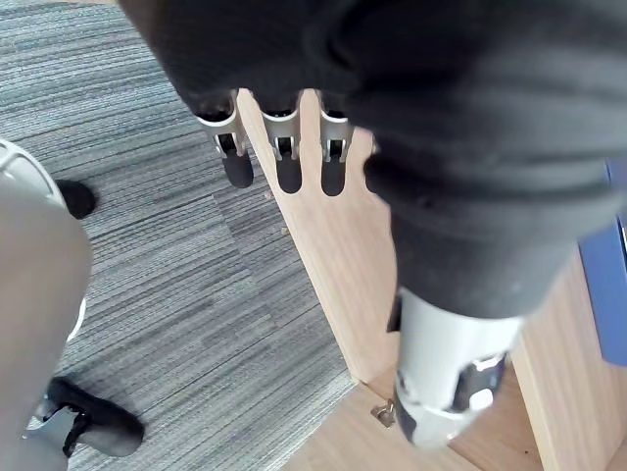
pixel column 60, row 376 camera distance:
48.0 centimeters.
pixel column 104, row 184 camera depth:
50.7 centimeters.
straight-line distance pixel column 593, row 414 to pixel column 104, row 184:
75.7 centimeters.
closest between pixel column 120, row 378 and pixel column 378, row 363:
Pixel column 120, row 378.
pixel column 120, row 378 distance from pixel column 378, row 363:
51.5 centimeters.
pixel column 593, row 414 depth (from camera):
32.4 centimeters.
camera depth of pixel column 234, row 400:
60.5 centimeters.
